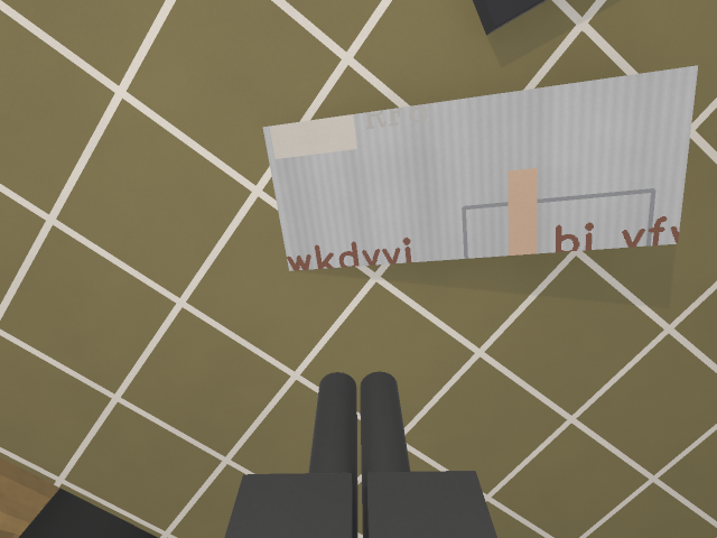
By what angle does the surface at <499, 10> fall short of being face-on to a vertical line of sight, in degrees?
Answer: 0
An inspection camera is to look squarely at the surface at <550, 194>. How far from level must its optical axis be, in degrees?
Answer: 80
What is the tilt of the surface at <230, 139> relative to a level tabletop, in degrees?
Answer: 0
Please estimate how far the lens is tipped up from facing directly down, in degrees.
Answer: 18
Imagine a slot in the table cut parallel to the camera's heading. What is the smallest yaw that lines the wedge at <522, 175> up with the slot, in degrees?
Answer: 85
